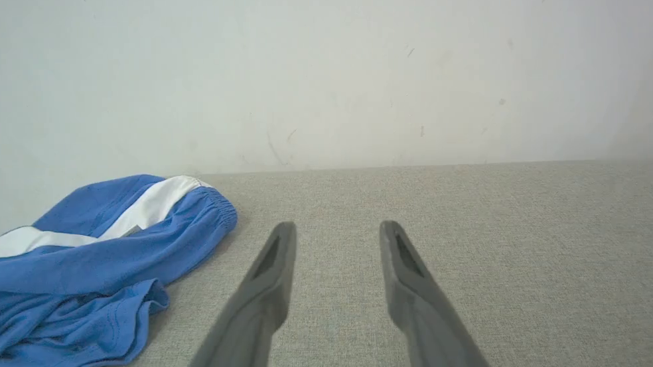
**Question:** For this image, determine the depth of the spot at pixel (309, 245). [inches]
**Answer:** ~12.2 inches.

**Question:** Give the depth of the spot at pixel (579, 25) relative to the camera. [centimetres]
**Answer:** ~44.3 centimetres.

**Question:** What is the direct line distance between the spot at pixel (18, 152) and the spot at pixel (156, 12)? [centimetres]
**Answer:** ~42.7 centimetres.

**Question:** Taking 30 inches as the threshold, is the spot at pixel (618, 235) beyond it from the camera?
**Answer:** No.

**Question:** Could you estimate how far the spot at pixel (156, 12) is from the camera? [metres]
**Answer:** ~0.489 metres.

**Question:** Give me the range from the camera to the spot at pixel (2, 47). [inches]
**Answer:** ~21.0 inches.

